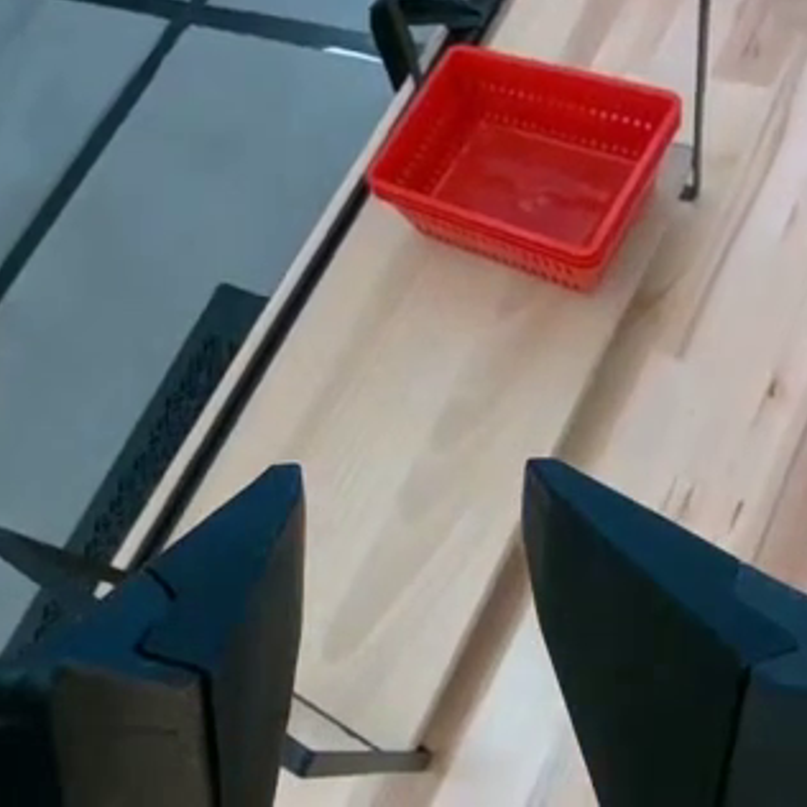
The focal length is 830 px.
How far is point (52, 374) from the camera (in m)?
1.841
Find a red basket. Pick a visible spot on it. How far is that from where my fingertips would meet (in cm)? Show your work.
Where the fingertips would meet: pixel (411, 500), depth ≈ 11.0 cm
Red basket: pixel (517, 164), depth ≈ 54.4 cm
Ahead = object depth − fingertip depth = 54.4 − 11.0 = 43.4 cm
Right of the fingertips ≈ 11.0 cm
Down from the fingertips ≈ -14.5 cm
Distance = √(ahead² + right² + down²) = √(43.4² + 11.0² + (-14.5)²) = 47.1 cm
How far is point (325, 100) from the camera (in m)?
1.905
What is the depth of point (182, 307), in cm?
178.8
